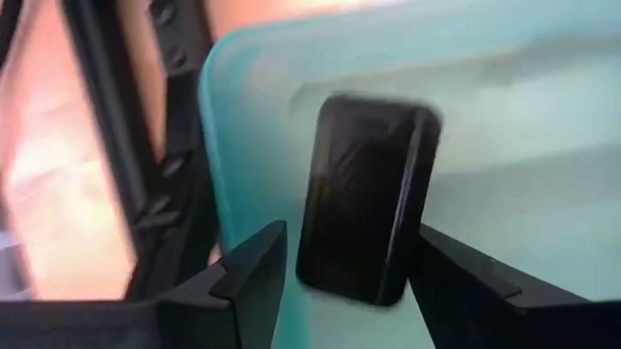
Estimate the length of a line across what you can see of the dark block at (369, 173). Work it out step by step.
True span ≈ 5.5 cm
Edges: (344, 297), (384, 100)
Apparent span = √((384 − 344)² + (297 − 100)²) = 201 px
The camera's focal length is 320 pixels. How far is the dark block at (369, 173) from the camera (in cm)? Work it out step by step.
Depth = focal length × true span / apparent span = 320 × 5.5 / 201 = 8.8 cm
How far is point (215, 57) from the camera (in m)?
0.116
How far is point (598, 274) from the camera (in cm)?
15.0
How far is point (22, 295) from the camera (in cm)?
25.9
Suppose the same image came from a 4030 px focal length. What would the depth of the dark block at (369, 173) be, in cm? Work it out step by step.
Depth = focal length × true span / apparent span = 4030 × 5.5 / 201 = 110.3 cm
